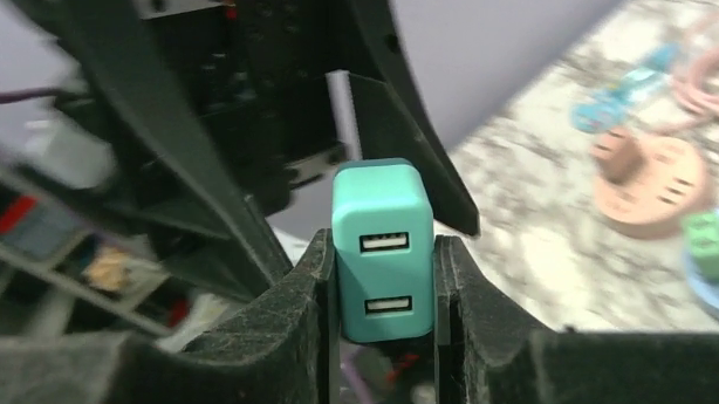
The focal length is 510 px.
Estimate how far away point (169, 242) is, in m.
0.188
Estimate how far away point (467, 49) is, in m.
0.765
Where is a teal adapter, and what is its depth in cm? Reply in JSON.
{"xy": [382, 209], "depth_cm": 12.7}
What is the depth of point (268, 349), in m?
0.067
